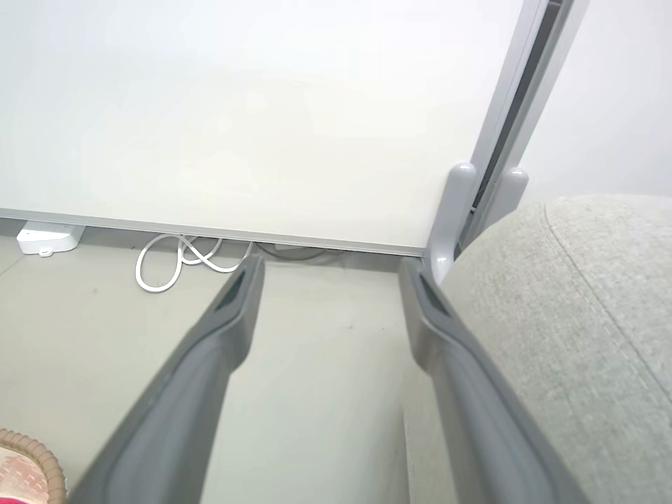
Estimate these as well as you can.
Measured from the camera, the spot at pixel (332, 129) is 48 cm away.
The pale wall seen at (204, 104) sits 46 cm from the camera.
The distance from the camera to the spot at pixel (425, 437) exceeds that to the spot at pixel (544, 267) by 6 cm.
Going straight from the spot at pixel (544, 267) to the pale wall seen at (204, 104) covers 45 cm.
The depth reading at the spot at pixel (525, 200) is 54 cm.
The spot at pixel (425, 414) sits 26 cm from the camera.
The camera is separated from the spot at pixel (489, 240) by 25 cm.
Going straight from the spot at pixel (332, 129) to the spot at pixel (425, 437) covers 39 cm.
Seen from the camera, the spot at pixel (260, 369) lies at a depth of 48 cm.
